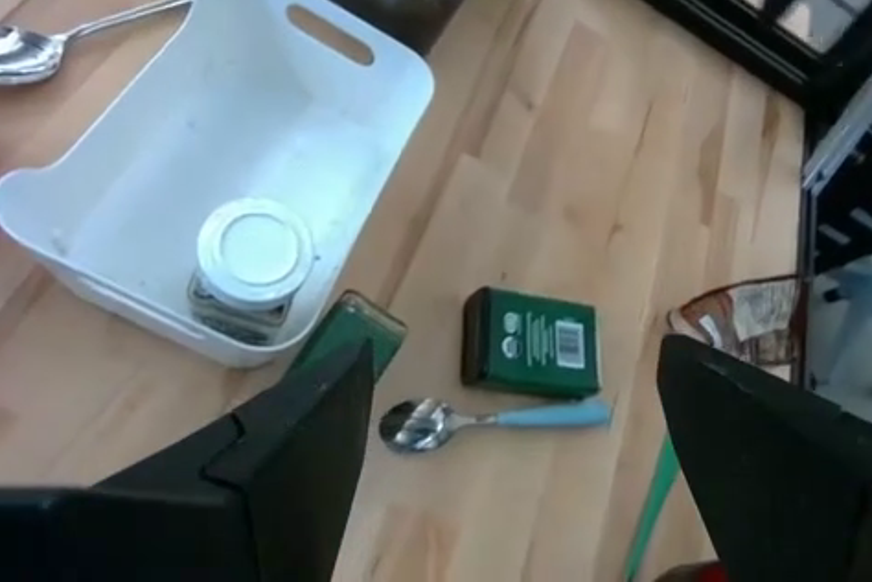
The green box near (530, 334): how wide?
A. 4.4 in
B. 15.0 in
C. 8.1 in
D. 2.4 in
D
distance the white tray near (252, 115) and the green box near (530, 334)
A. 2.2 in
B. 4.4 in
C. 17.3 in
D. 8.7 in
D
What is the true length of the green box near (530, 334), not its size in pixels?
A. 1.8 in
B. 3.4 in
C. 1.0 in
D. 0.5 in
B
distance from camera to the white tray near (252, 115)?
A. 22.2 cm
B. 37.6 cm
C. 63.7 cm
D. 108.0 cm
B
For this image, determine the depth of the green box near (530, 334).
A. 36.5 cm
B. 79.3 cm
A
